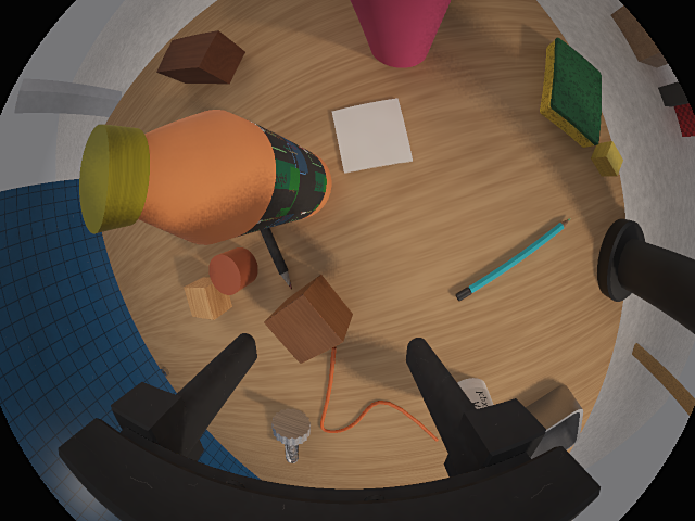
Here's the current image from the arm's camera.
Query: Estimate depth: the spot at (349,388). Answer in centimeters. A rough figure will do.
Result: Approximately 23 centimeters
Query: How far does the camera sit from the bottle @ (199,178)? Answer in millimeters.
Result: Approximately 58 millimeters
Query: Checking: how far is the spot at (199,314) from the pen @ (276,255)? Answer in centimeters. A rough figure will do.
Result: Approximately 11 centimeters
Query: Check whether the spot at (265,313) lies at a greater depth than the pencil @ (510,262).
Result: Yes
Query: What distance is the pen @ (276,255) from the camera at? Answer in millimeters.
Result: Approximately 191 millimeters
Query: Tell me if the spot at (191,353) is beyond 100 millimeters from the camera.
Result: Yes
